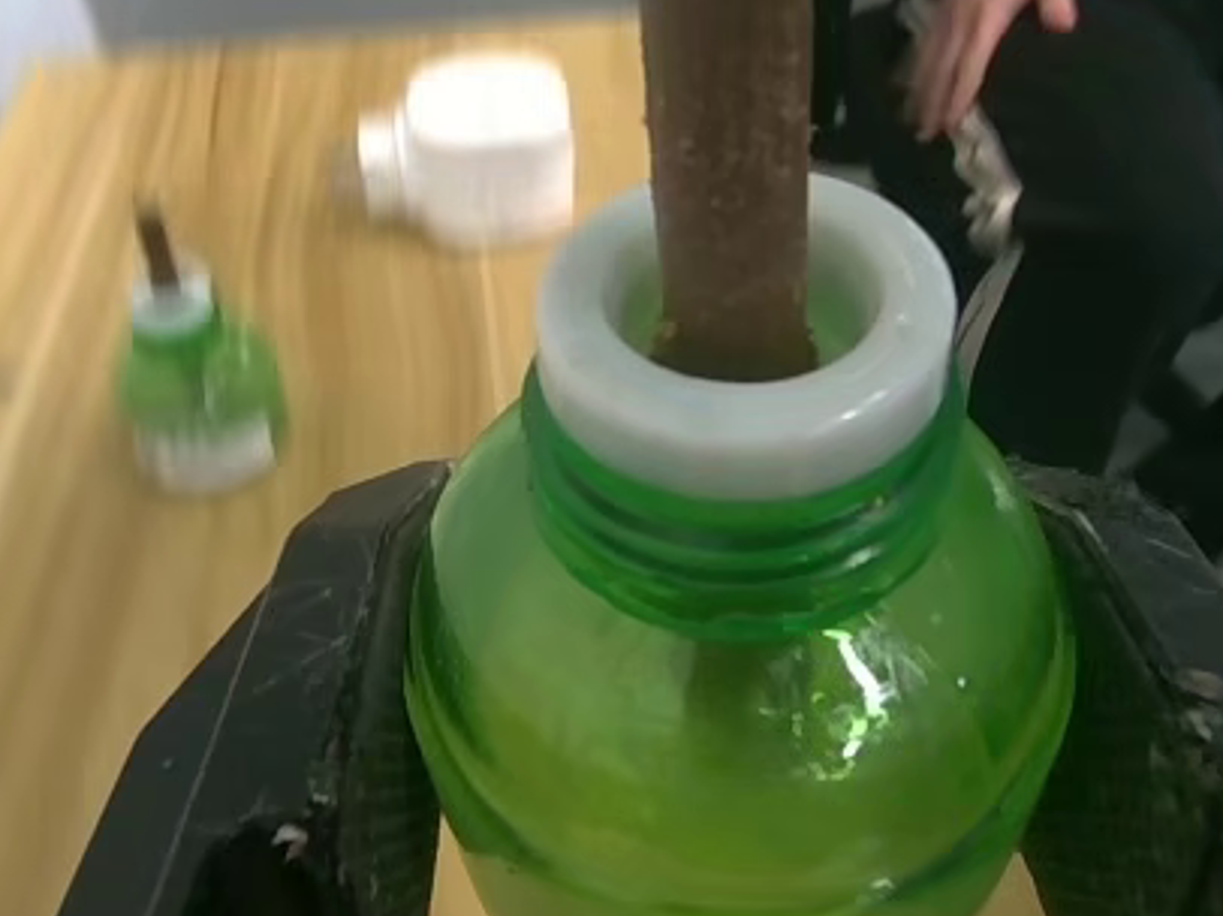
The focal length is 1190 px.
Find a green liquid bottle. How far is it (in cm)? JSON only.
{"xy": [739, 661], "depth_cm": 6.3}
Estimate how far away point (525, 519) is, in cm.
6.8
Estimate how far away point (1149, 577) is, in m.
0.071
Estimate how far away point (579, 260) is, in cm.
6.6
